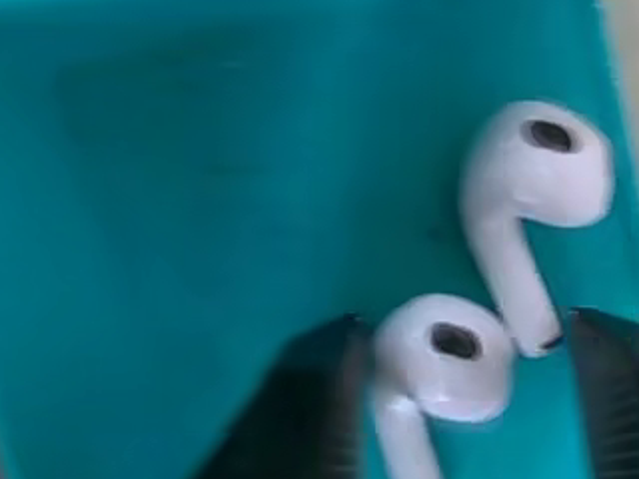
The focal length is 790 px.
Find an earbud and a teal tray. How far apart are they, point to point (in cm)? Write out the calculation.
Earbud: at (540, 164), depth ≈ 9.3 cm
Teal tray: at (340, 54), depth ≈ 9.8 cm
Gap in the image plane ≈ 2.8 cm
Depth gap = 9.8 - 9.3 = 0.5 cm
Total distance = √(gap in the image plane² + depth gap²) = √(2.8² + 0.5²) = 2.8 cm
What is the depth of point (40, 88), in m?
0.09
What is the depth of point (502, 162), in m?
0.09
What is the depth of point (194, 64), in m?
0.10
